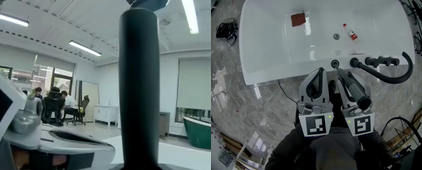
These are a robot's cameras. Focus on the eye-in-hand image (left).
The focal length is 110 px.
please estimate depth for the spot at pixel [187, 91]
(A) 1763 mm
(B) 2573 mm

B

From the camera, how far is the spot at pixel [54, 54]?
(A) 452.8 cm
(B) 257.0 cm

A

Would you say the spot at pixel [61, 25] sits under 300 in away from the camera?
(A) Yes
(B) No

A

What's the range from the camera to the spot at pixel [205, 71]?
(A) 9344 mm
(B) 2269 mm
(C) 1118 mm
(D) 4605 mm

B

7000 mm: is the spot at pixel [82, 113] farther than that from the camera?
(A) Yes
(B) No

B

